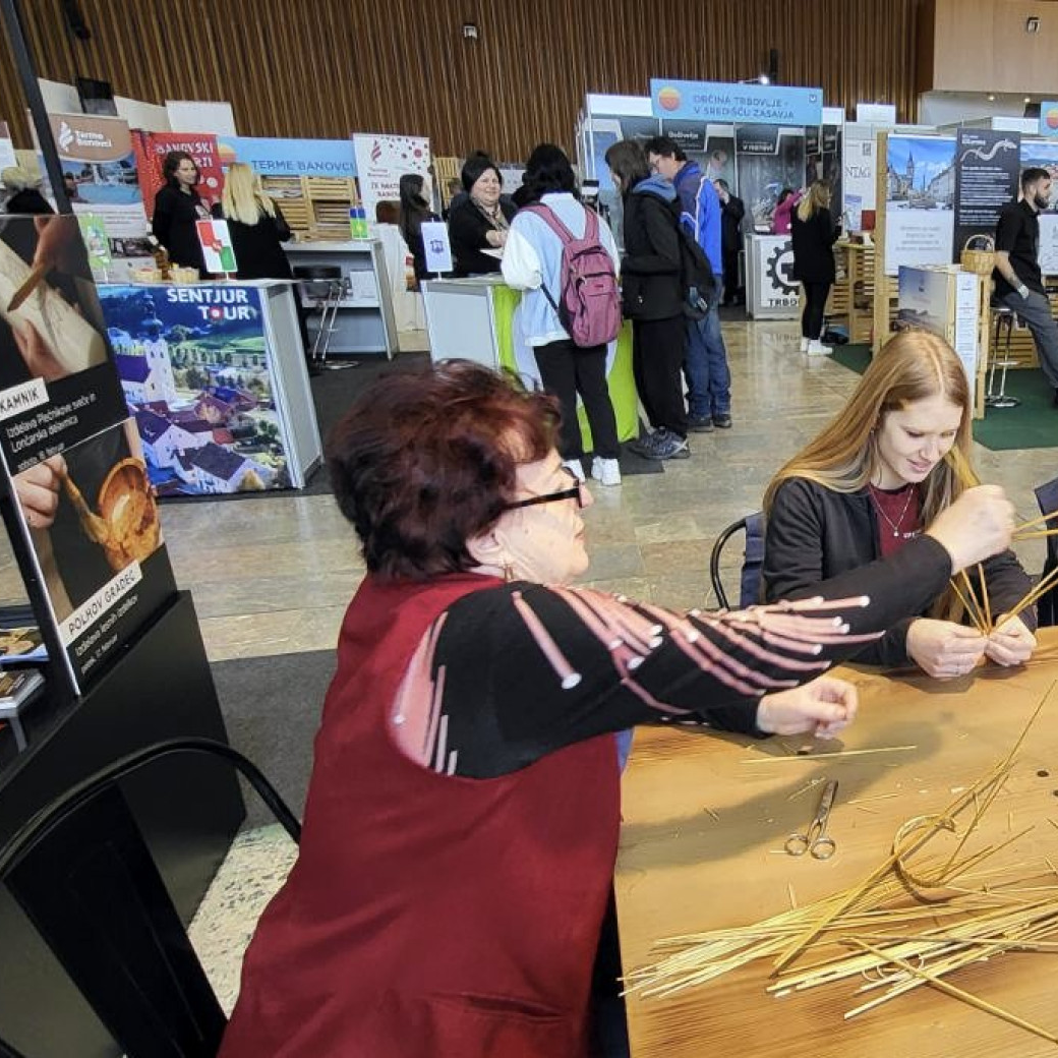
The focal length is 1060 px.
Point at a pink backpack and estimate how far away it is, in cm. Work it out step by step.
Pixel: (585, 282)
Edges: (547, 208), (600, 344)
Span in pixels = sqrt((600 - 547)**2 + (344 - 208)**2) = 146 px
Physical span ~ 43.0 cm
Distance from the camera = focal length * physical span / span in pixels = 1060 * 43.0 / 146 = 312.2 cm
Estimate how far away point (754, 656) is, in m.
0.761
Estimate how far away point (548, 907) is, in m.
0.807
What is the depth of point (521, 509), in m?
0.809
